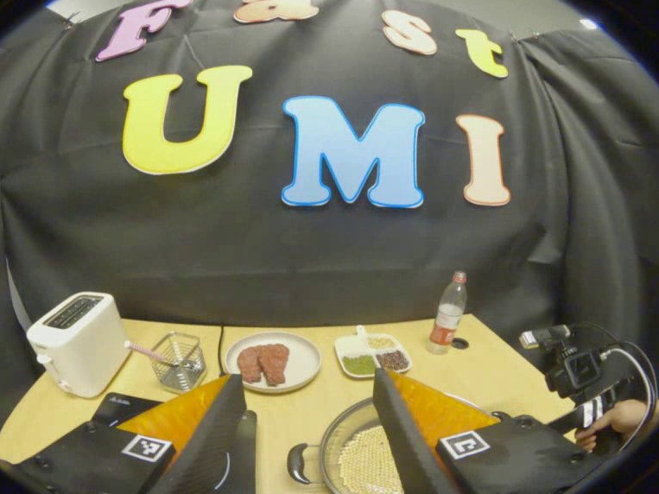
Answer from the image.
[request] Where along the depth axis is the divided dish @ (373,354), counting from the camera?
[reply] 0.595 metres
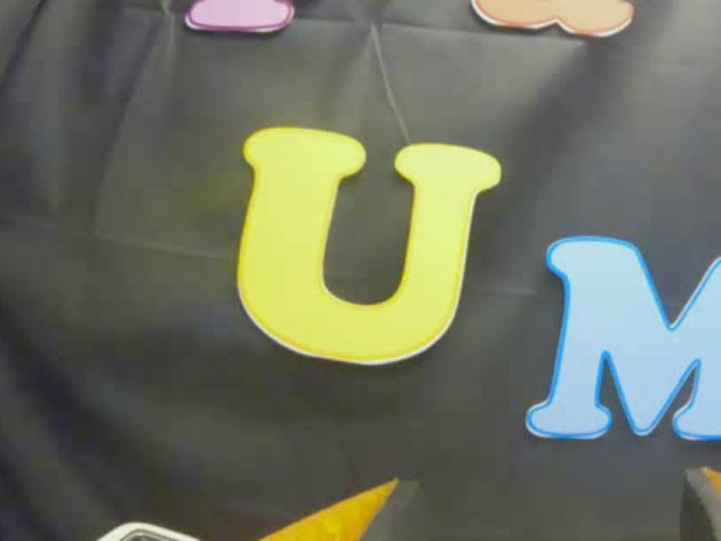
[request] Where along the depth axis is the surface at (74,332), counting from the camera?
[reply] 0.800 metres
